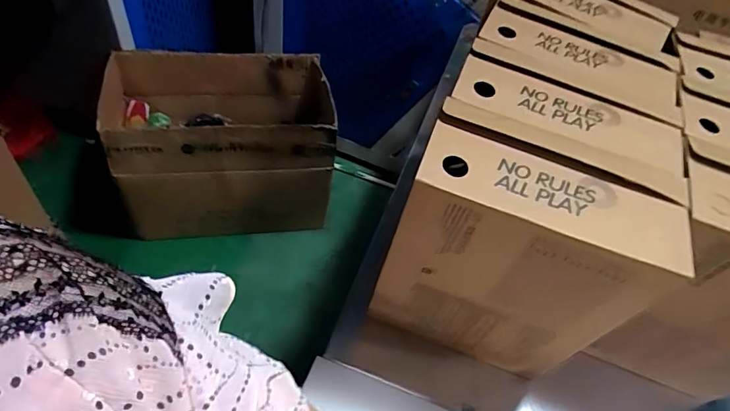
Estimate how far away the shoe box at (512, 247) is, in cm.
52.4
